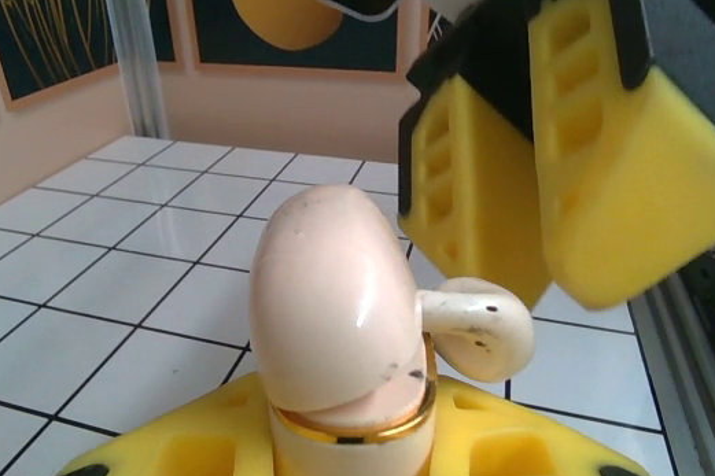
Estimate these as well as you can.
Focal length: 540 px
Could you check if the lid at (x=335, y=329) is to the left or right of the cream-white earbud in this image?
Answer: left
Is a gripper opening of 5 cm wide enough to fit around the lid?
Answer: yes
